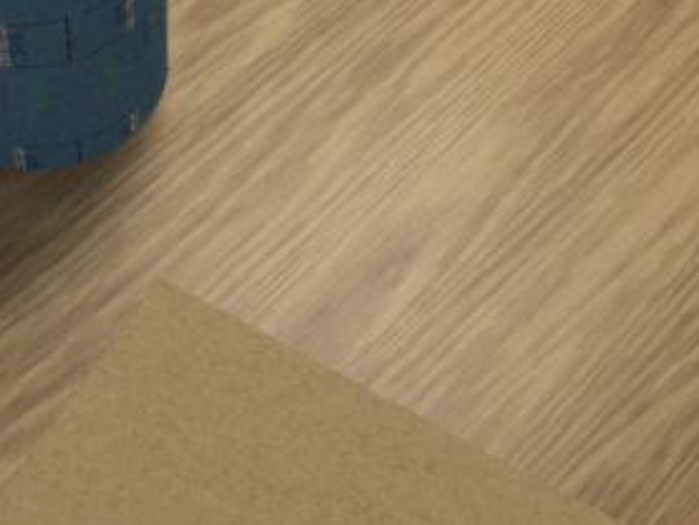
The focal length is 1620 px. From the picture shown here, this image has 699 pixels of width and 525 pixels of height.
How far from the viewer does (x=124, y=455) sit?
37.0 centimetres

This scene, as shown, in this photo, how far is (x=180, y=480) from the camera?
369 mm

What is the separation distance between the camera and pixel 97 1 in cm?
39.0

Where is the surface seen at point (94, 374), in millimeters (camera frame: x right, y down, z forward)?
(-60, 27, 380)

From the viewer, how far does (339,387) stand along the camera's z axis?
1.262 ft

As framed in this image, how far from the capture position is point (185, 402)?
379mm

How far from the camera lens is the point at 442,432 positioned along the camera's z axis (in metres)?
0.381

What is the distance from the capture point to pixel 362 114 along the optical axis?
0.466 meters

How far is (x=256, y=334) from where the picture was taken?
0.390m

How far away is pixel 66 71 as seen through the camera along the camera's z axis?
0.407m
